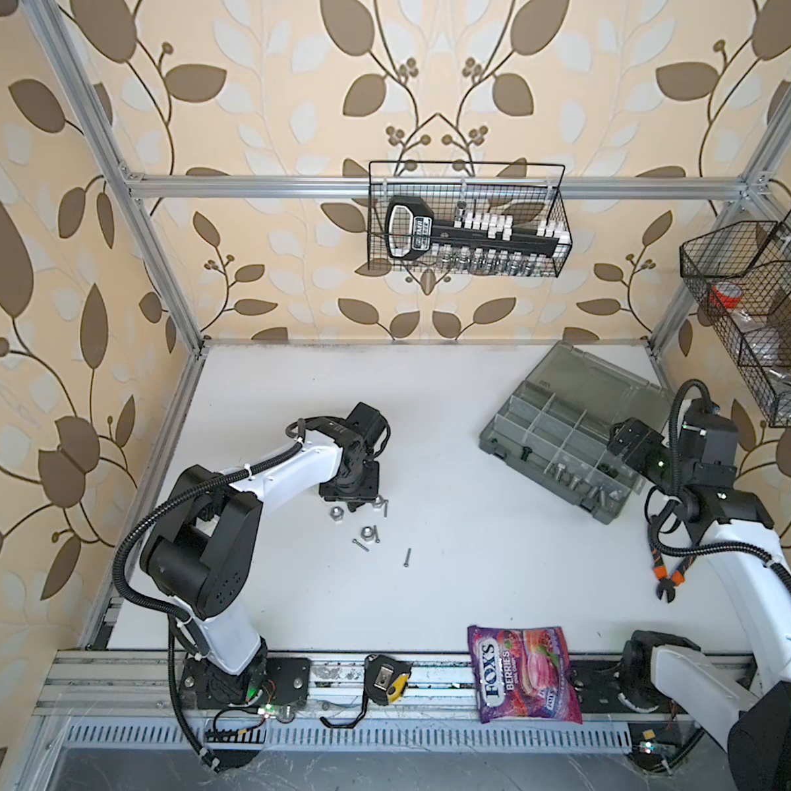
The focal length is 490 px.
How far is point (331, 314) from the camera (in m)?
1.201
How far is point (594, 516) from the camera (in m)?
0.926
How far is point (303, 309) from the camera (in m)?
1.185
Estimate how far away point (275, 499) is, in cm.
53.9
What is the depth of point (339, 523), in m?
0.935
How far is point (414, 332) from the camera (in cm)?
124.2
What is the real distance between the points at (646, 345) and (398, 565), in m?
0.849
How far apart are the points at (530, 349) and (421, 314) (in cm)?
28.9
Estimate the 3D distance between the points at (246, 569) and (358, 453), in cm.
23.0
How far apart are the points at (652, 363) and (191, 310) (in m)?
1.142
